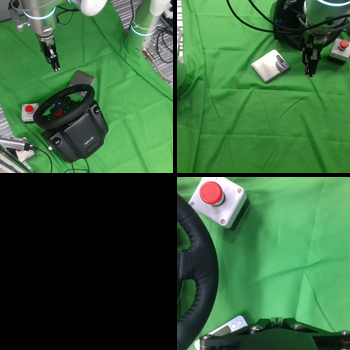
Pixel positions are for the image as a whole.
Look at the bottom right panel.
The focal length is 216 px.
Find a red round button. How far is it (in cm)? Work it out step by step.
Location: (219, 201)
Edge pixels: (201, 198), (222, 189)
Apparent size = sqrt((222 - 201)^2 + (198 - 189)^2) = 23 px
Actual size: about 3.4 cm
Depth = focal length * actual size / apparent size = 216 * 3.4 / 23 = 31.9 cm
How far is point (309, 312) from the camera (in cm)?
41.9
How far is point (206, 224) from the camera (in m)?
0.42
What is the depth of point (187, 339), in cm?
30.2
